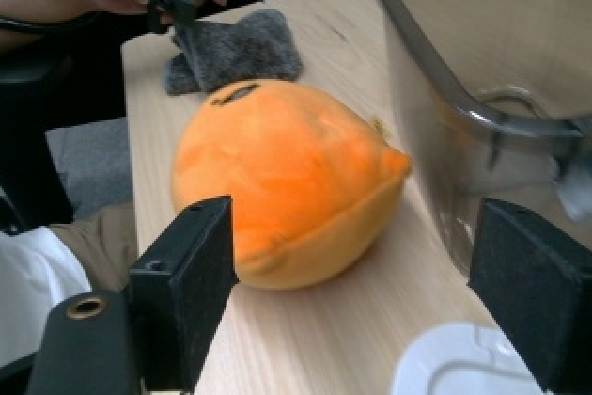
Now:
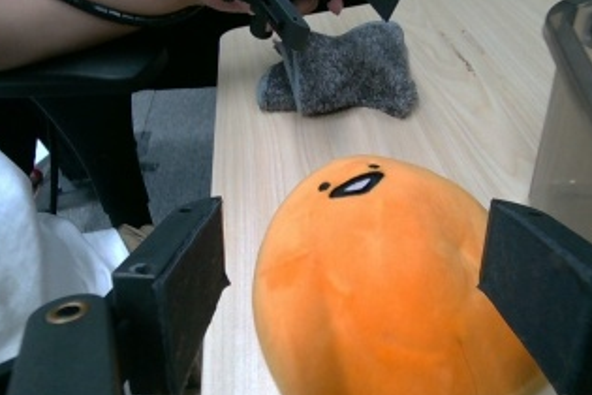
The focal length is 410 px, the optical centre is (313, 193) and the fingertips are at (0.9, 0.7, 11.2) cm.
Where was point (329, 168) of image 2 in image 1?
[219, 92]
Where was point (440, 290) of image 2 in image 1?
[302, 136]
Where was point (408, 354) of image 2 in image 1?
[284, 178]
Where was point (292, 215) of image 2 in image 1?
[194, 125]
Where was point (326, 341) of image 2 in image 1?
[224, 185]
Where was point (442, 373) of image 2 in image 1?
[308, 185]
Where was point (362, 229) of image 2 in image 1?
[243, 115]
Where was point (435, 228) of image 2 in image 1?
[297, 105]
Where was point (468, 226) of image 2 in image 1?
[326, 107]
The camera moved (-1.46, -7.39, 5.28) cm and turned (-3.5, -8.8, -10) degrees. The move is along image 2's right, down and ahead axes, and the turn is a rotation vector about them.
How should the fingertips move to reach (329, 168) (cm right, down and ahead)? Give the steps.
In image 1: (219, 92)
Lens distortion: small
With the camera's turn undone = (219, 92) rotated by (3.5, 8.8, 10) degrees = (303, 58)
Shift in y = 58 - 168 = -110 px
Pixels from centre = 58 - 193 = -135 px
Depth = (focal length * move down - pixels from centre * move ahead) / shift = (410 * (-7.39) - (-135) * 5.28) / (-110) = (-3029.9 - (-712.8)) / (-110) = -2317.1 / (-110) = 21.1 cm
Right of the camera = (x - centre x) * depth / focal length = (329 - 313) * 21.1 / 410 = 0.8 cm
Down from the camera = (y - centre y) * depth / focal length = (168 - 193) * 21.1 / 410 = -1.3 cm
Offset = (right, down, depth) - fingertips = (0.8, -1.3, 21.1) - (0.9, 0.7, 11.2) = (-0.1, -2.0, 9.9) cm
If I closed now, would that point be between the fingertips? no
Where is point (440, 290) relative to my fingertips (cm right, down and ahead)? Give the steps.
In image 1: (302, 136)
Lens distortion: small
With the camera's turn undone = (302, 136) rotated by (3.5, 8.8, 10) degrees = (378, 114)
Shift in y = 114 - 290 = -176 px
Pixels from centre = 114 - 193 = -79 px
Depth = (focal length * move down - pixels from centre * move ahead) / shift = (410 * (-7.39) - (-79) * 5.28) / (-176) = (-3029.9 - (-417.12)) / (-176) = -2612.78 / (-176) = 14.8 cm
Right of the camera = (x - centre x) * depth / focal length = (440 - 313) * 14.8 / 410 = 4.6 cm
Down from the camera = (y - centre y) * depth / focal length = (290 - 193) * 14.8 / 410 = 3.5 cm
Offset = (right, down, depth) - fingertips = (4.6, 3.5, 14.8) - (0.9, 0.7, 11.2) = (3.7, 2.8, 3.6) cm
If I closed now, would that point be between the fingertips? no
